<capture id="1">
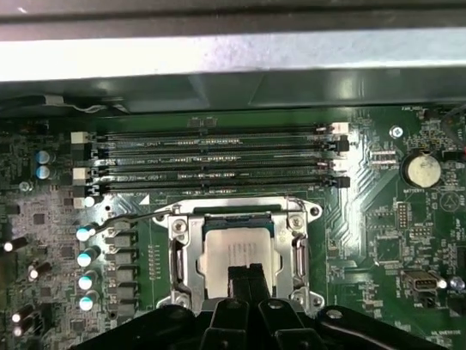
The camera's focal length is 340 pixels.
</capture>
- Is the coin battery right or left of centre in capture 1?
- right
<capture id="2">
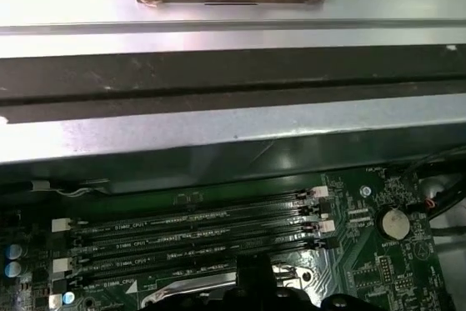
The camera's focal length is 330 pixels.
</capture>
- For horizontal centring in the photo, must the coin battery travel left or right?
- left
